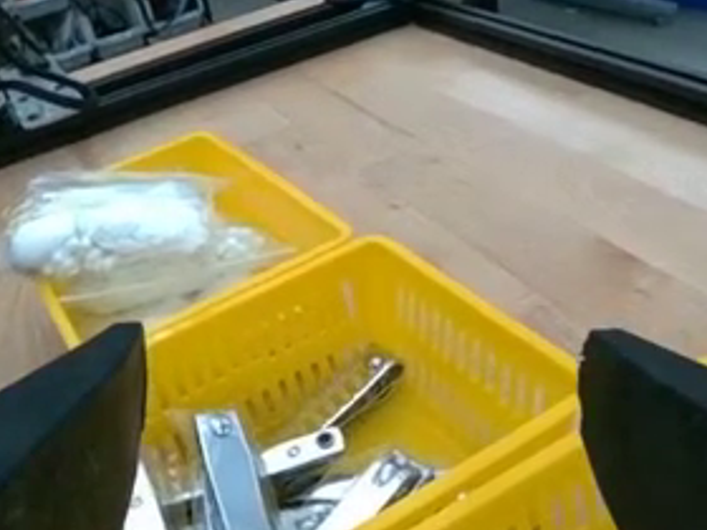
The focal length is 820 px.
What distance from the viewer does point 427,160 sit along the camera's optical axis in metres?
0.48

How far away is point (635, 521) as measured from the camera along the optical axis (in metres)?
0.10

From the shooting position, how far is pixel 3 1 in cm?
195.6

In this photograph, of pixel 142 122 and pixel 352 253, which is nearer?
pixel 352 253

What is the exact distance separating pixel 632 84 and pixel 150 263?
324mm

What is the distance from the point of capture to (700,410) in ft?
0.27

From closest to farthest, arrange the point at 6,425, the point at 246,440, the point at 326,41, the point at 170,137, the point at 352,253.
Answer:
1. the point at 6,425
2. the point at 246,440
3. the point at 352,253
4. the point at 170,137
5. the point at 326,41

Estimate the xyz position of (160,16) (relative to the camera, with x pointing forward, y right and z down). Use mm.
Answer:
(2153, -528, -679)

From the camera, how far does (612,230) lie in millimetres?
385

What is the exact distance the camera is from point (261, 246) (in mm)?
349

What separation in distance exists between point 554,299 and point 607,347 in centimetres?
25.5

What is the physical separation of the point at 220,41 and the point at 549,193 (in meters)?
0.37

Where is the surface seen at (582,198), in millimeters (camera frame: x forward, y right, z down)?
(413, 111, -34)

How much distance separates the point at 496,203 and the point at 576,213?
4.1 centimetres

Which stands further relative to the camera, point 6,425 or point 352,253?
point 352,253

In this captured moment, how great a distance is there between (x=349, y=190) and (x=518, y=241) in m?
0.11

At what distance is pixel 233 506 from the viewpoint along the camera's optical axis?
247 mm

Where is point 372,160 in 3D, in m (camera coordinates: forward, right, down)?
(0.488, 0.010, -0.063)

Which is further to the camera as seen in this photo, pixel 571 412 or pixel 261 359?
pixel 261 359

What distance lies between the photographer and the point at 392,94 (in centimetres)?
57.0

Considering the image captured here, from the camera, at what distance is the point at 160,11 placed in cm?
215.3

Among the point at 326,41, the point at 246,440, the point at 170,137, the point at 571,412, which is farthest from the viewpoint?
the point at 326,41

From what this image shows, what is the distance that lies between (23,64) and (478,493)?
52.8 centimetres
